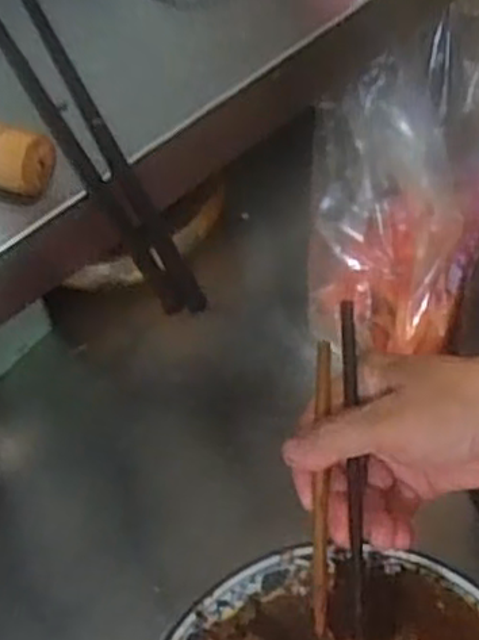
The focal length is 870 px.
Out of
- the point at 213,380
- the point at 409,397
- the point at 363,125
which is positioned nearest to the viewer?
the point at 409,397

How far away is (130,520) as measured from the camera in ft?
1.980

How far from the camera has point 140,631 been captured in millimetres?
553

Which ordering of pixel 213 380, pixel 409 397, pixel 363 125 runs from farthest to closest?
pixel 213 380 > pixel 363 125 > pixel 409 397

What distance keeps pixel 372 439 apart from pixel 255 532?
18.0 cm

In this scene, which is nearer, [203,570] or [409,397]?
[409,397]

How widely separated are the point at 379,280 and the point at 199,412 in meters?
0.161

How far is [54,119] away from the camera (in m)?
0.374

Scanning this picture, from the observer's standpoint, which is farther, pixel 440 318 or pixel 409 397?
pixel 440 318

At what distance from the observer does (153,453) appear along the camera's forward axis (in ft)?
2.068

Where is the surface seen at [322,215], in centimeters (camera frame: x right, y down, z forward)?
(5.8, -7.2, 60.3)

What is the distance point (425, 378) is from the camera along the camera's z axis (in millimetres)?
431

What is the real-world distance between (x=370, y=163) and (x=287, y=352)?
158mm

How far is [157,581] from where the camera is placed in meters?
0.569

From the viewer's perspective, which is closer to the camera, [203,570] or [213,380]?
[203,570]

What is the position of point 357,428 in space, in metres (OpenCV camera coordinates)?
(0.059, 0.054, 0.431)

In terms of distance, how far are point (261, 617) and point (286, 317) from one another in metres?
0.255

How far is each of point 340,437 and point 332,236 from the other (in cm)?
21.0

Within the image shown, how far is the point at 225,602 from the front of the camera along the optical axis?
485mm

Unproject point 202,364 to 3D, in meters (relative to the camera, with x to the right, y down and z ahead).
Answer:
(-0.027, 0.033, 0.651)

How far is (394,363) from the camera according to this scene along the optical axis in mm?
453

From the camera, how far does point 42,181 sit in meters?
0.339

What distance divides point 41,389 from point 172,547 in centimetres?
18.3
